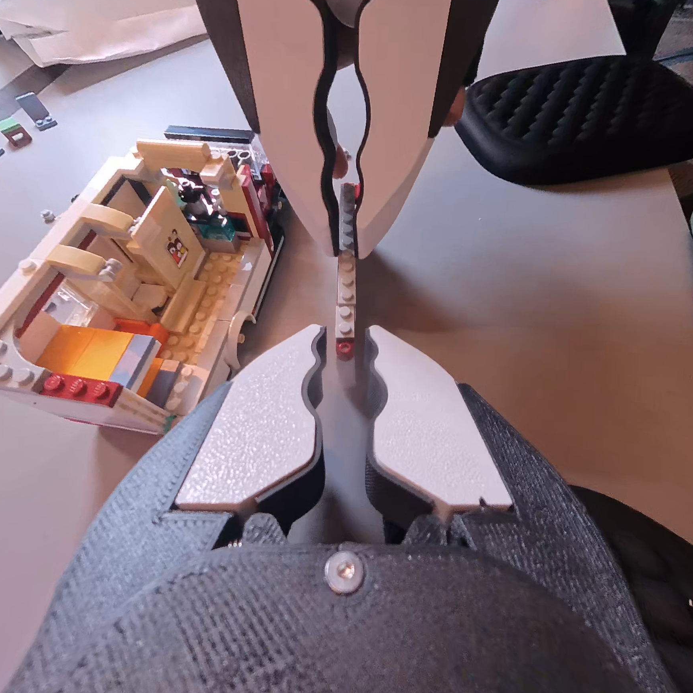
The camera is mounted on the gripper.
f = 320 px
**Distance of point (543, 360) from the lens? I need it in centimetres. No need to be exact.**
roughly 17 cm

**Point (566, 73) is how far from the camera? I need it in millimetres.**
roughly 265 mm

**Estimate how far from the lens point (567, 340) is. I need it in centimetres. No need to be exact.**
roughly 17 cm

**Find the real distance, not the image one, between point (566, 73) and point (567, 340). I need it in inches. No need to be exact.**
roughly 10 in

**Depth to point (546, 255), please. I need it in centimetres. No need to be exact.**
roughly 20 cm

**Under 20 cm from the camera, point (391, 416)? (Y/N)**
Y

